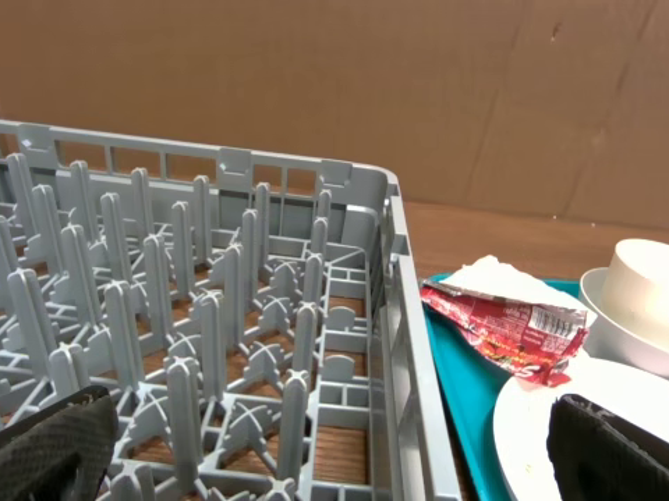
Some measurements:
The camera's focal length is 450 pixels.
1. Which lies at a shorter distance from the camera: point 123,45 or point 329,334?
point 329,334
2. How far are point 619,189 and point 213,41 from each other? Write numbers in words.
twenty-two inches
3. How far is point 329,334 located from point 123,45? Write numbers in words.
seventeen inches
4. Please tell me the depth of point 213,41 as seen from the camera. Write numbers in words.
twenty-one inches
5. What's the range from the camera to point 215,128? Write numbers in words.
twenty-three inches
6. Between point 580,466 and point 619,189, which is nearer the lens?
point 580,466
7. What is the true 3D distance from point 347,123 to point 580,466? Write numbers in words.
twenty-one inches
